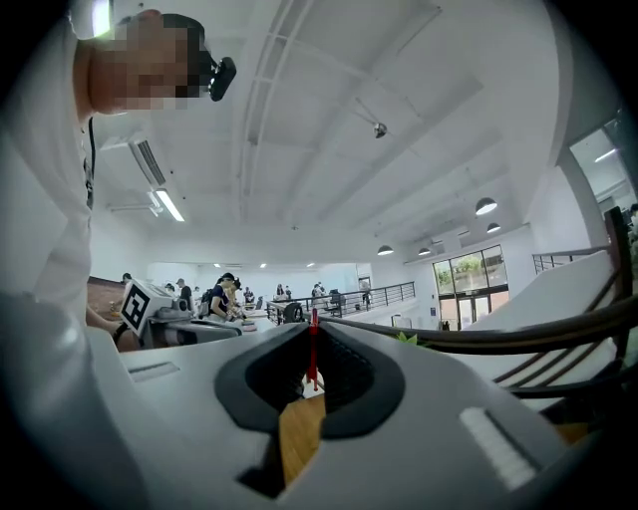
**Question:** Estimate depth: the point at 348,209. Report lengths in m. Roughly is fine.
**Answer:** About 4.6m

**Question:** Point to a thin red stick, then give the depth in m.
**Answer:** 313,352, 0.1m

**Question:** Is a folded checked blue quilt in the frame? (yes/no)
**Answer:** No

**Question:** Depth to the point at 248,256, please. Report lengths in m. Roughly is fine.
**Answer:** About 4.4m

